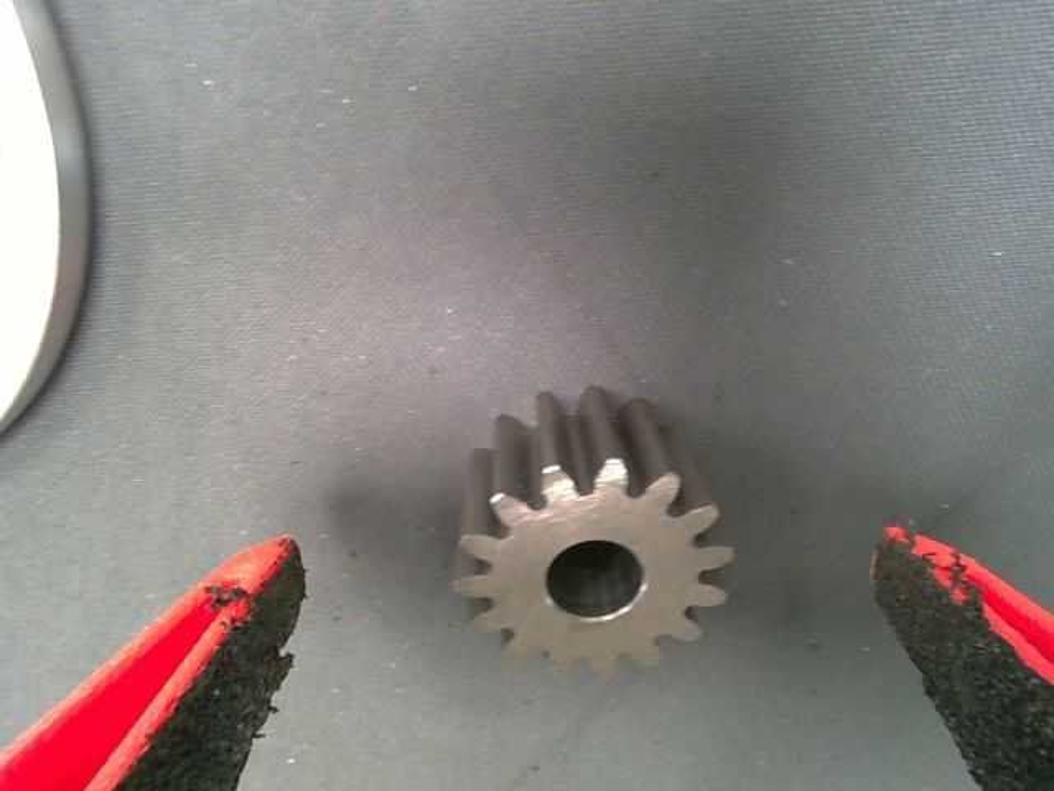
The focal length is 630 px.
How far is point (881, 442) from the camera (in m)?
0.12
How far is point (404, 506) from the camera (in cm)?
12.1
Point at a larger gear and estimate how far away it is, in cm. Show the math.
Position in the image: (616, 536)
Opposite edges: (463, 512), (732, 550)
Size in the image = √((732 − 463)² + (550 − 512)²) = 272 px
Real size ≈ 4.2 cm
Depth = focal length × real size / size in the image = 630 × 4.2 / 272 = 9.7 cm
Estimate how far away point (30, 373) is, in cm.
10.0
